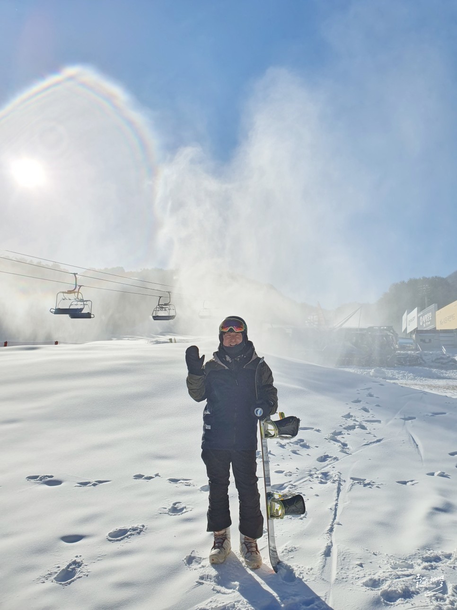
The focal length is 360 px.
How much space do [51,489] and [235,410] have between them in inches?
78.7

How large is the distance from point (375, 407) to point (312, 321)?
40.9 metres

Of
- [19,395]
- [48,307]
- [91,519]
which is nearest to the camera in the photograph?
[91,519]

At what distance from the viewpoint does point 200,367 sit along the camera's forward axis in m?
2.73

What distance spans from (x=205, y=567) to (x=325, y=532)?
1.04 m

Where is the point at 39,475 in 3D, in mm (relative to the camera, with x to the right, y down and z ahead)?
(-1862, 1679, 3516)

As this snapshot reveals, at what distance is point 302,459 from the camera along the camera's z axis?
4.56 meters

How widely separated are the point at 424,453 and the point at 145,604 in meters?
4.33

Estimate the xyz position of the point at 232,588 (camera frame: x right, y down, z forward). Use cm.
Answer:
(2, 175, 220)

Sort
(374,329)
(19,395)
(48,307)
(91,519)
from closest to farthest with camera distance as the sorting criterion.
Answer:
(91,519)
(19,395)
(374,329)
(48,307)

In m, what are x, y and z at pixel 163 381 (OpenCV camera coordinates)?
(-1.24, 1.46, 6.77)

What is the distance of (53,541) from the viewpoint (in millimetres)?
2551

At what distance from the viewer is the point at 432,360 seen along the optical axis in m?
23.4

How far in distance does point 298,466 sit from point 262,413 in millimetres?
2179

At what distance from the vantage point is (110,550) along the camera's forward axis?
2506 mm

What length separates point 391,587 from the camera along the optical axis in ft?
7.18

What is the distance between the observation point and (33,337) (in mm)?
47125

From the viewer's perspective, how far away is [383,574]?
2318mm

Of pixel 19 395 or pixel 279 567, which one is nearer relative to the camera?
pixel 279 567

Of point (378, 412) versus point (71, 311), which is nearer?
point (378, 412)

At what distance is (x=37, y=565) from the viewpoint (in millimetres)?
2307

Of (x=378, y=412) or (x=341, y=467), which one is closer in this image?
(x=341, y=467)

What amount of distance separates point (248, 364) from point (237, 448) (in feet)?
2.03
